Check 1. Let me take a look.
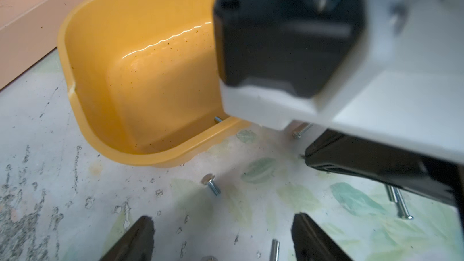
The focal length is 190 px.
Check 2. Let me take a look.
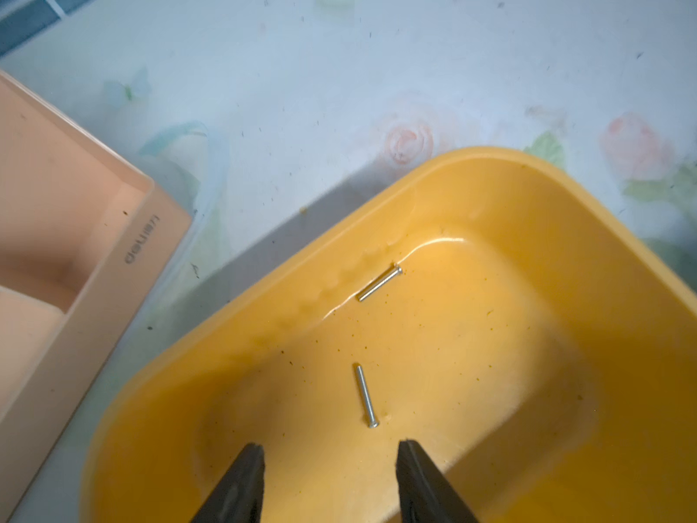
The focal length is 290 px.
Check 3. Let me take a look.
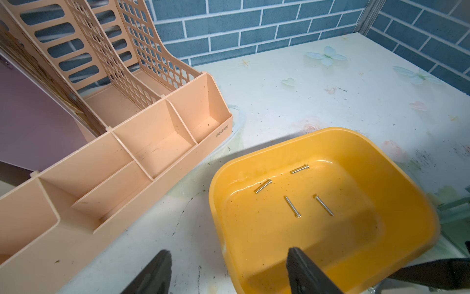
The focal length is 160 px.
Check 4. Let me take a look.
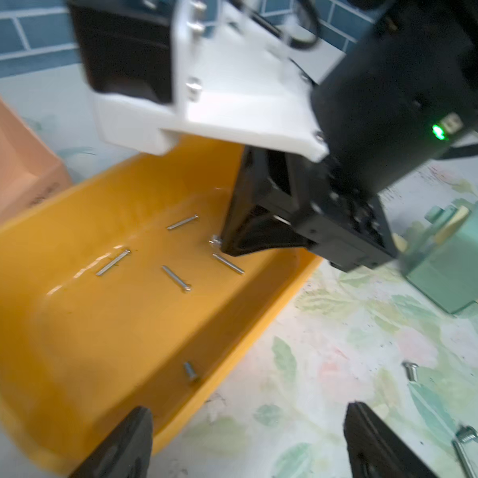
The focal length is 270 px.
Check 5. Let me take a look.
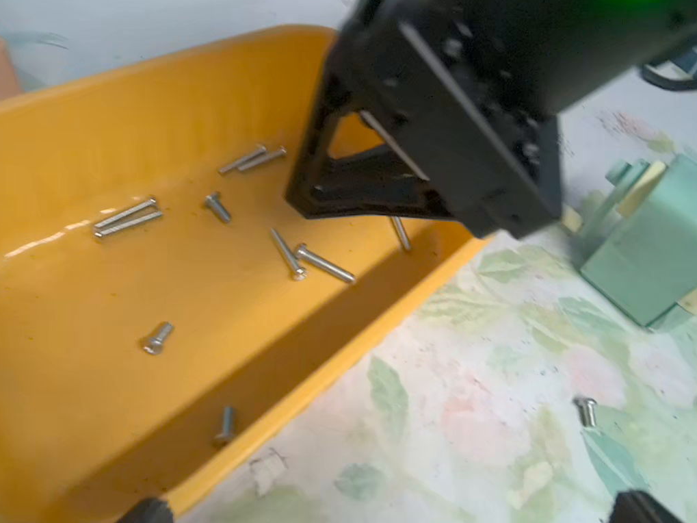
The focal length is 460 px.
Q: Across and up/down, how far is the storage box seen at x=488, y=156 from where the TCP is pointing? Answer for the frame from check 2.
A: Move 71 millimeters to the right and 74 millimeters up.
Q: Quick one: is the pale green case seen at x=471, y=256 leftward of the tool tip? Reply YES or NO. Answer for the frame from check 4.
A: NO
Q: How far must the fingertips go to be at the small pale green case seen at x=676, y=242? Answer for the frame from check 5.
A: Around 222 millimeters to the small pale green case seen at x=676, y=242.
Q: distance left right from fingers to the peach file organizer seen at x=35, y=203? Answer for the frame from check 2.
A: Roughly 170 millimeters to the left for the peach file organizer seen at x=35, y=203.
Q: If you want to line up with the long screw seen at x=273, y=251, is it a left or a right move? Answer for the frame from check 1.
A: Hmm, right.
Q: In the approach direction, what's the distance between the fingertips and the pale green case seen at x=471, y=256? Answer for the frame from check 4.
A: 132 millimeters.
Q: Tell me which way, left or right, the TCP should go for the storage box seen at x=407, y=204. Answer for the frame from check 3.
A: Right!
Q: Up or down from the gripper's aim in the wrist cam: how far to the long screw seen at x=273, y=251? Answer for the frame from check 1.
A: Should be 76 millimeters down.
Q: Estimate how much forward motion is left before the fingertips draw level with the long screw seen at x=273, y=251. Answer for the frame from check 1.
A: Approx. 25 millimeters.
